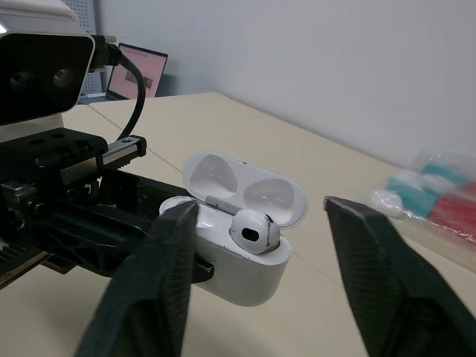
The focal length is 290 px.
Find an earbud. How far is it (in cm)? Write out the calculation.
Location: (253, 230)
Edge pixels: (232, 224), (279, 240)
Size in pixels = √((279 − 232)² + (240 − 224)²) = 50 px
Physical size ≈ 1.8 cm
Distance = focal length × physical size ÷ size in pixels = 290 × 1.8 ÷ 50 = 10.4 cm
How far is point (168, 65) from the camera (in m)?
0.964
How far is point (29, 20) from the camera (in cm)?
9.6
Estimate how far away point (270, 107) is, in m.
0.802
